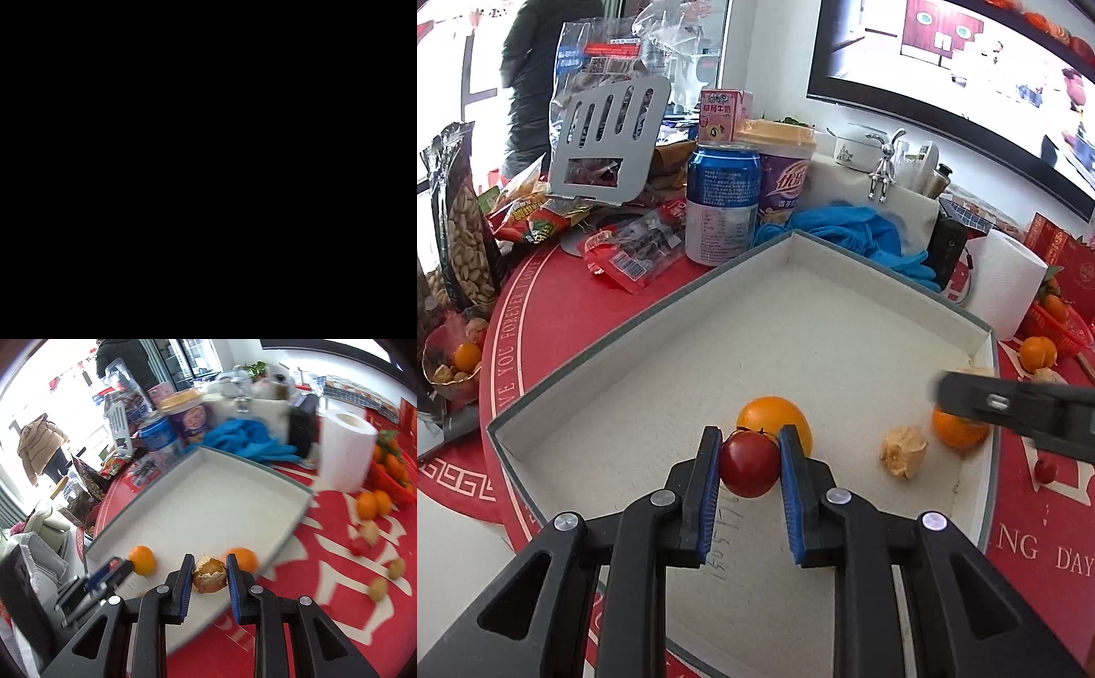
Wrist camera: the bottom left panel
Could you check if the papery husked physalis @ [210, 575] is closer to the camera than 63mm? no
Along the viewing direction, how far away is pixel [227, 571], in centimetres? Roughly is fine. 10cm
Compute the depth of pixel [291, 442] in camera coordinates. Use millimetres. 214mm
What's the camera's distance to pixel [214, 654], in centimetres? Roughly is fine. 12cm
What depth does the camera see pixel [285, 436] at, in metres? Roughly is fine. 0.21m
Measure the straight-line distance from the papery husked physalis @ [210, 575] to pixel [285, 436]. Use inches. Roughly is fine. 9in
